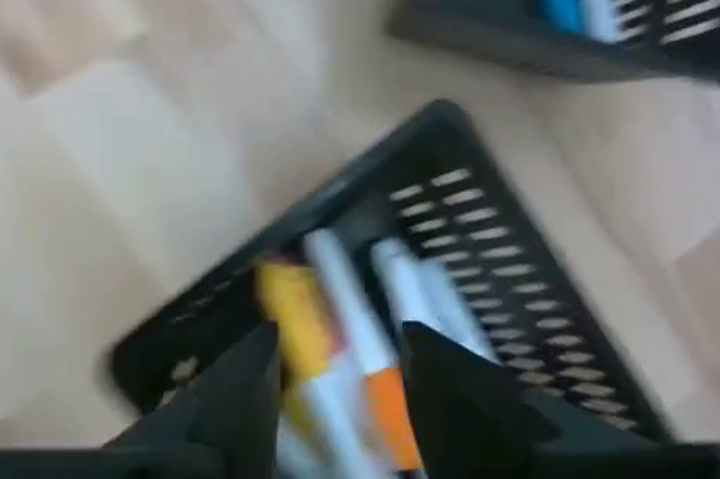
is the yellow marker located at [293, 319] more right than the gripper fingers No.
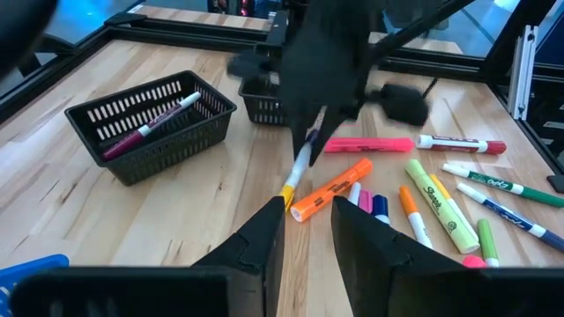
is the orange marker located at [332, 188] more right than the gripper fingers Yes.
